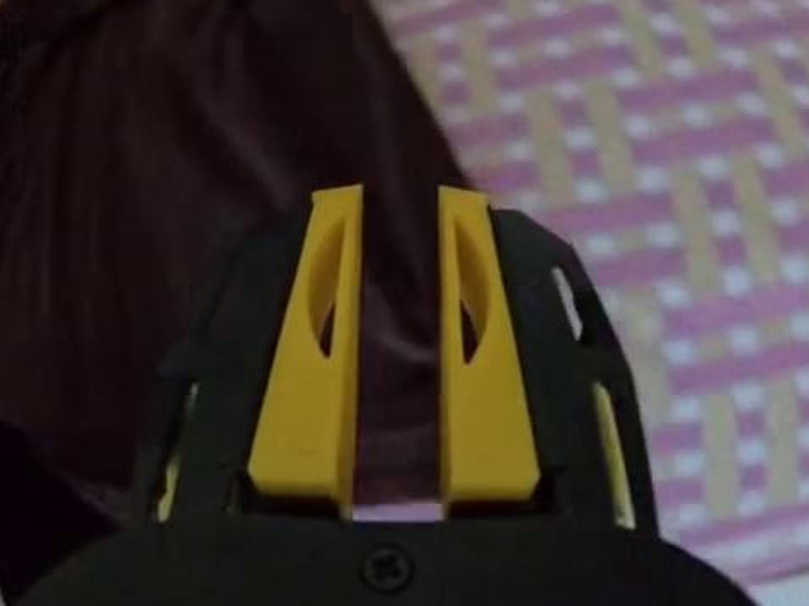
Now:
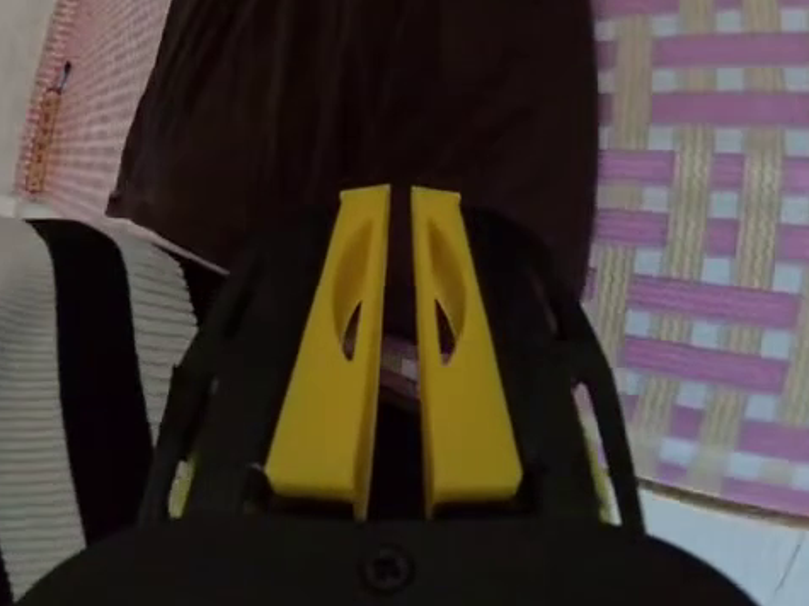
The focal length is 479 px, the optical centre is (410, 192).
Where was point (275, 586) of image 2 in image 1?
on the gripper
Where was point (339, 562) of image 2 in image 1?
on the gripper
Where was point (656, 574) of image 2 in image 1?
on the gripper
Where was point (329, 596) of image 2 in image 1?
on the gripper
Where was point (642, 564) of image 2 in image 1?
on the gripper
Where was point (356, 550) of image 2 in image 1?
on the gripper
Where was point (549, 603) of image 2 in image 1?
on the gripper
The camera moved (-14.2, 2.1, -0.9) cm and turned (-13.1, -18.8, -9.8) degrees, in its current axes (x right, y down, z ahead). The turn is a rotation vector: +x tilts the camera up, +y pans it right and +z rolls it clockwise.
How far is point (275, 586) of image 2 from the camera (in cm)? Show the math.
Same point in image 1: it moves with the camera, so can't triangulate
Depth: about 4.1 cm
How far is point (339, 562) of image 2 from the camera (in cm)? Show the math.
Same point in image 1: it moves with the camera, so can't triangulate
Depth: about 4.4 cm
